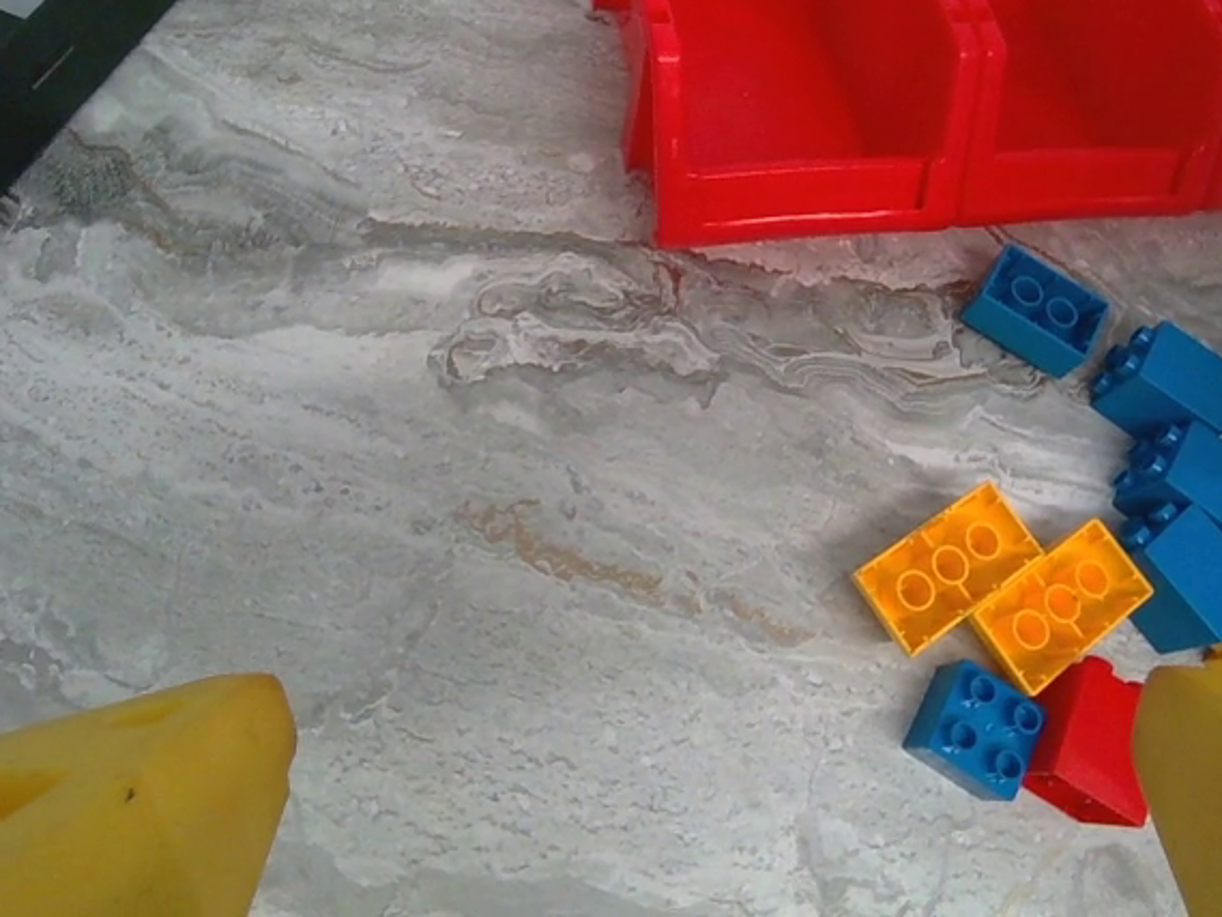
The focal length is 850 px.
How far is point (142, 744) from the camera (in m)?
0.073
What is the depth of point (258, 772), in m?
0.088
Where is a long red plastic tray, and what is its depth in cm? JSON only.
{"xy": [862, 59], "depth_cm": 36.3}
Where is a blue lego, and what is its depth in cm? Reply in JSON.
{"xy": [1162, 379], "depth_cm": 31.8}
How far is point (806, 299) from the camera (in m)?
0.339
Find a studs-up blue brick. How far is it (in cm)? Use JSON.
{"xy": [976, 729], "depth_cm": 25.9}
